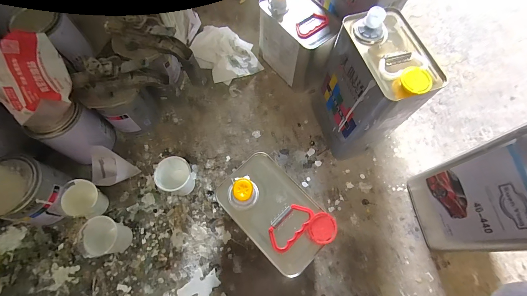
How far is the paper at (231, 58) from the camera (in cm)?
69.4
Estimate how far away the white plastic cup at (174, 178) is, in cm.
54.8
